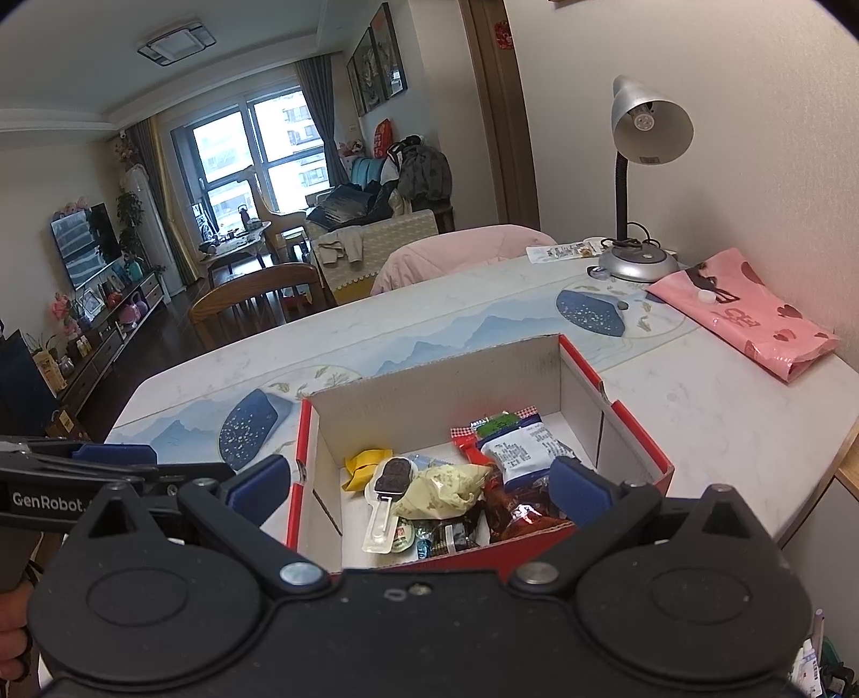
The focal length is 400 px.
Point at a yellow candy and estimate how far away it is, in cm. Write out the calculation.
Position in the image: (365, 464)
Edge pixels: (342, 489), (377, 449)
Apparent span = sqrt((377 - 342)^2 + (489 - 449)^2) = 53 px
True span: about 5.9 cm
Distance from the camera = focal length * true span / apparent span = 400 * 5.9 / 53 = 44.5 cm
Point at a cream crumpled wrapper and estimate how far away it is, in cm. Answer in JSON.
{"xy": [444, 484], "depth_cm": 32.9}
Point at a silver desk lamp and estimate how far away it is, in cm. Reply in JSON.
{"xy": [622, 197], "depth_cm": 71.0}
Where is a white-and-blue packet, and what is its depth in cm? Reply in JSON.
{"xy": [524, 448], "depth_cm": 31.9}
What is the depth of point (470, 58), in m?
1.807
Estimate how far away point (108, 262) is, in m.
3.138
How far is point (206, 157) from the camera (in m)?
3.981
